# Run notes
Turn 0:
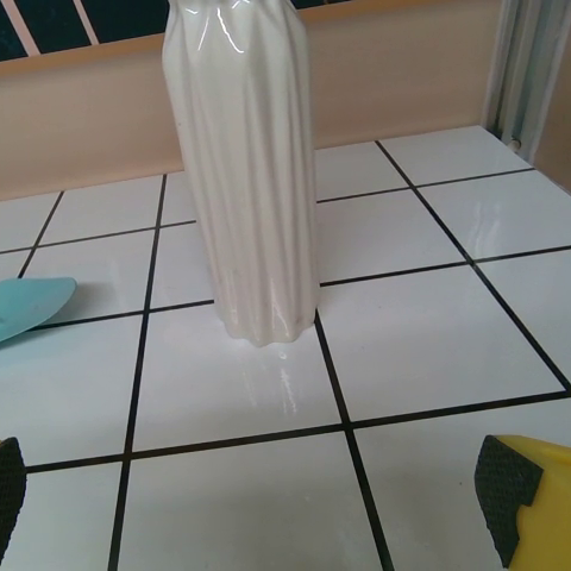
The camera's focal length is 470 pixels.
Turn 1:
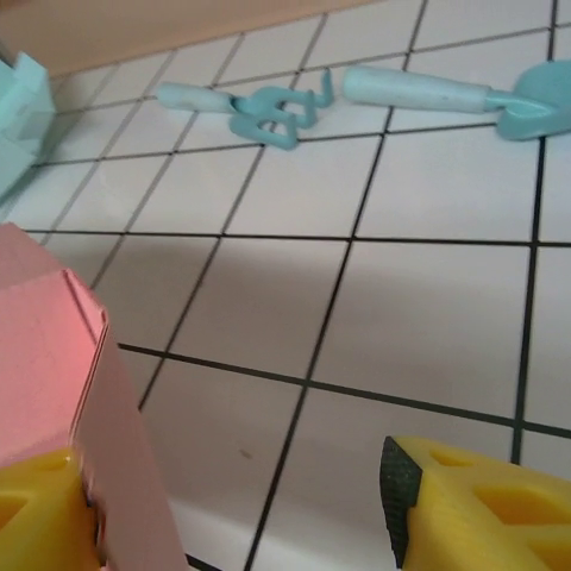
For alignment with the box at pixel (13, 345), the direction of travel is left.
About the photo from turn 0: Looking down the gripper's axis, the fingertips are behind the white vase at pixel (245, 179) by 123 millimeters.
